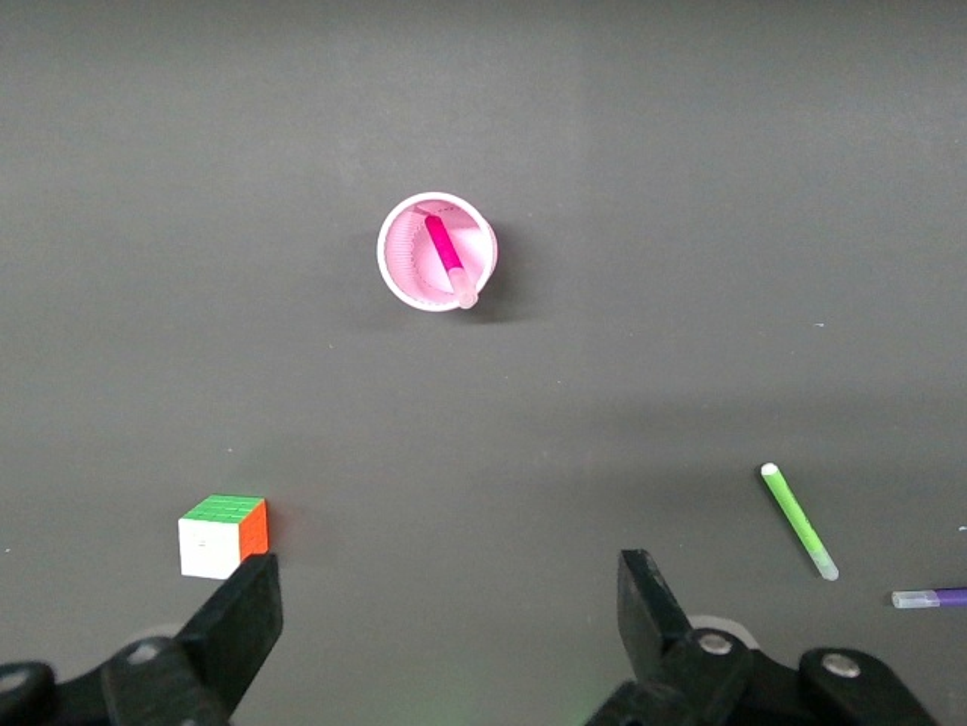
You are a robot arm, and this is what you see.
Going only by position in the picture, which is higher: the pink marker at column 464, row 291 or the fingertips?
The pink marker at column 464, row 291
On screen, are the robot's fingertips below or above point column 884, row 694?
Above
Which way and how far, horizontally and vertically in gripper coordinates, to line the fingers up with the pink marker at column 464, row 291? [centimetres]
Left 0.8 centimetres, up 9.6 centimetres
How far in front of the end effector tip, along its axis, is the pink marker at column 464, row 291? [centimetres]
28.2 centimetres
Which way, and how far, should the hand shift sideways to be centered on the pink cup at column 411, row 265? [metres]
Left 0.059 metres
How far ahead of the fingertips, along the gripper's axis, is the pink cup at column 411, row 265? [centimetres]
37.0 centimetres
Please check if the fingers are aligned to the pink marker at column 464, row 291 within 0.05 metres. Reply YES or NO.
NO
